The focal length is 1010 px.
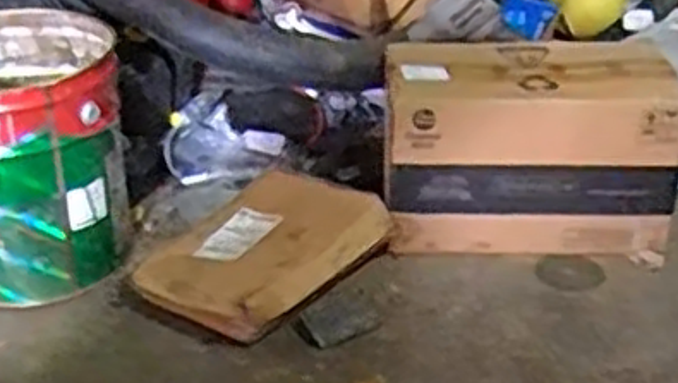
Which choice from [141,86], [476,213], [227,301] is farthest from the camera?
[141,86]

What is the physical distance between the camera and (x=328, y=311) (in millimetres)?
1360

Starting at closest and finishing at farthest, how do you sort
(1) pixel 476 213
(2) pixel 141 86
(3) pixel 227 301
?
(3) pixel 227 301
(1) pixel 476 213
(2) pixel 141 86

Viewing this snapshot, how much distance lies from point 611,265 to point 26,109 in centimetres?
81.9

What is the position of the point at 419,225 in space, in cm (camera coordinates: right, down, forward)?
(11.4, 4.8, 143.4)

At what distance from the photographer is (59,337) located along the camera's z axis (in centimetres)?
133.9

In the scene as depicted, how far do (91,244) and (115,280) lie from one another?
0.068m

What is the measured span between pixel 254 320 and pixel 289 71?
0.521 metres

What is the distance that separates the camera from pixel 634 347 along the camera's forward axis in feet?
4.125

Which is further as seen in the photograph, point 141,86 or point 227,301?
point 141,86

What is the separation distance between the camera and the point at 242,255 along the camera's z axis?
138.0 centimetres

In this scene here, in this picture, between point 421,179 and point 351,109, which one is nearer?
point 421,179

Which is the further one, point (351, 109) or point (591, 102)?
point (351, 109)

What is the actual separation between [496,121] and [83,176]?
565 millimetres

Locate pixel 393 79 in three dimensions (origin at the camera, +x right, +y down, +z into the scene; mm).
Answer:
(78, -159, 1448)

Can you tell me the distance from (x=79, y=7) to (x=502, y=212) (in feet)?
2.342

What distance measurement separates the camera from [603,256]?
143.0cm

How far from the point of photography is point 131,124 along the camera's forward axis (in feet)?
5.566

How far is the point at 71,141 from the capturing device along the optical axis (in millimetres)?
1312

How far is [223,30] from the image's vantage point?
1.511m

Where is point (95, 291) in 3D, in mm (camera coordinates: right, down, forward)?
(-339, 139, 1396)

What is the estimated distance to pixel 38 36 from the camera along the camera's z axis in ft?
4.946

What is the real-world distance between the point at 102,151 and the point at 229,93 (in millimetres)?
414
